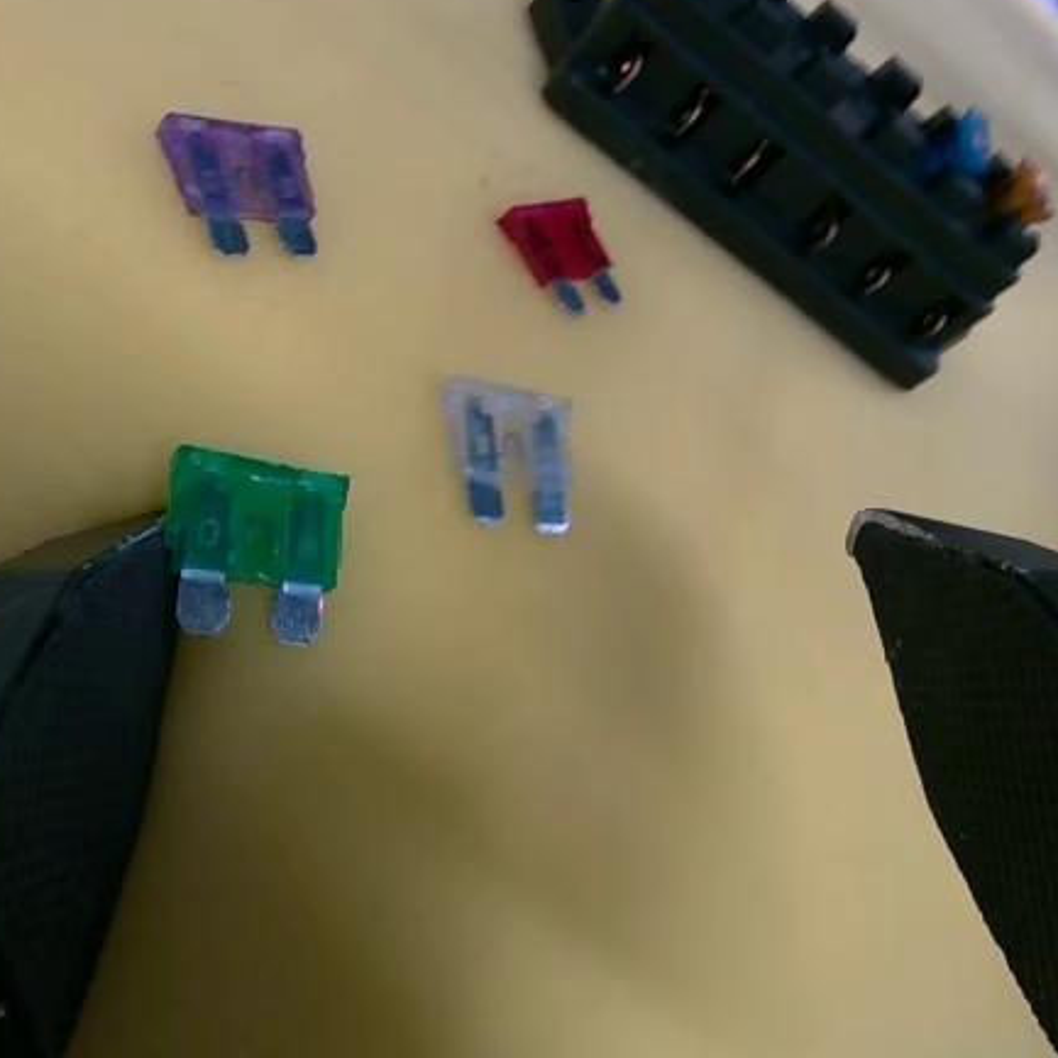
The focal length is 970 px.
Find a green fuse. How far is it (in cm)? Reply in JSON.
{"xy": [252, 521], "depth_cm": 9.8}
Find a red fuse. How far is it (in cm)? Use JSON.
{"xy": [550, 233], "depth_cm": 15.2}
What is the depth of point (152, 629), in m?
0.086
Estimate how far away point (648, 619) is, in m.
0.125
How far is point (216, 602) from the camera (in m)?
0.095
